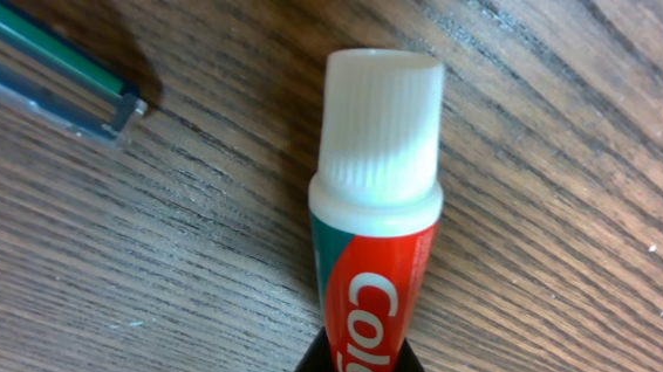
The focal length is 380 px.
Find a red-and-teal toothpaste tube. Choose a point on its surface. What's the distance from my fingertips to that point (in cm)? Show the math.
Where the fingertips would meet: at (354, 346), depth: about 9.5 cm
Red-and-teal toothpaste tube: at (376, 193), depth: about 6.1 cm
Ahead = object depth - fingertip depth = 6.1 - 9.5 = -3.4 cm
Right of the fingertips: about 0.4 cm
Down from the fingertips: about -3.7 cm
Distance = sqrt(ahead^2 + right^2 + down^2) = sqrt((-3.4)^2 + 0.4^2 + (-3.7)^2) = 5.0 cm
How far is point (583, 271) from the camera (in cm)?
9.1
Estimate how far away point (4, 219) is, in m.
0.08
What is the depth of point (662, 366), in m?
0.11
